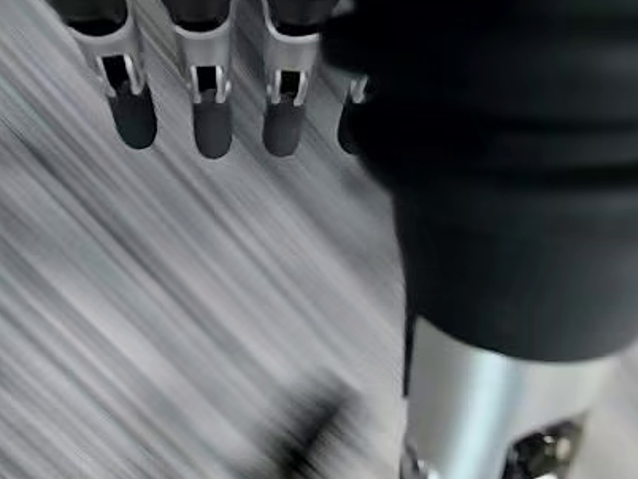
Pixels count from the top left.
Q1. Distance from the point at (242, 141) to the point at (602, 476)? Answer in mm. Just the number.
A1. 670

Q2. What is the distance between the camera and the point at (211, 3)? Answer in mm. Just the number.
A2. 117

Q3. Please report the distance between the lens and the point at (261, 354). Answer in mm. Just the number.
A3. 583

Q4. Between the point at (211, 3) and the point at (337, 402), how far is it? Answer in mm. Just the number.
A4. 557

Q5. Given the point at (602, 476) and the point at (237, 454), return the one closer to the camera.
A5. point at (237, 454)

